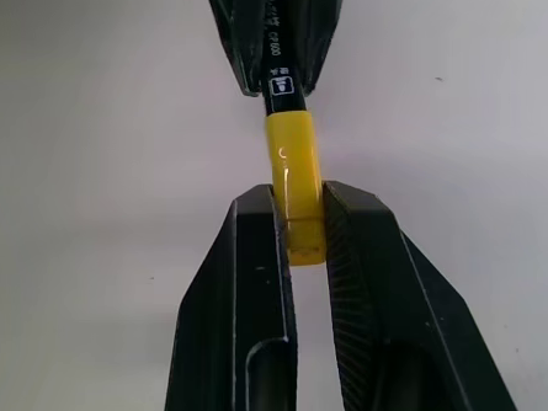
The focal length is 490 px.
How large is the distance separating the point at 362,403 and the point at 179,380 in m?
0.026

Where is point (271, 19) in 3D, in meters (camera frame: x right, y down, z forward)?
(-0.001, -0.047, 0.119)

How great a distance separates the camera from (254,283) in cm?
6.8

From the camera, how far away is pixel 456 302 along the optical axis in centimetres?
6.9

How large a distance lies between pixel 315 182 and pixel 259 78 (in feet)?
0.107

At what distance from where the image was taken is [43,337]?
13.1cm

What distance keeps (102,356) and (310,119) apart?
8.6cm

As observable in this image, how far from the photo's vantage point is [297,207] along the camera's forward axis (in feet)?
0.320

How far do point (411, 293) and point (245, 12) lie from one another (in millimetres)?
73

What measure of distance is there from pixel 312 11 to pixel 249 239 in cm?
6.7

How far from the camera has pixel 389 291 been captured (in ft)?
0.221

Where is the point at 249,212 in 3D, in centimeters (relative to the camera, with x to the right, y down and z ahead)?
(-0.4, 0.1, 8.1)

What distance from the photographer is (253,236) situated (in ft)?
0.246

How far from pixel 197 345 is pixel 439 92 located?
17.4 cm

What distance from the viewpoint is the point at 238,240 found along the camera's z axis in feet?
0.244

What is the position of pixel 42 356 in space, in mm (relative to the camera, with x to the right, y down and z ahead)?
(-63, 41, 128)

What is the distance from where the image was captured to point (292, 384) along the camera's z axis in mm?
64

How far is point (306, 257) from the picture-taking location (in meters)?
0.097
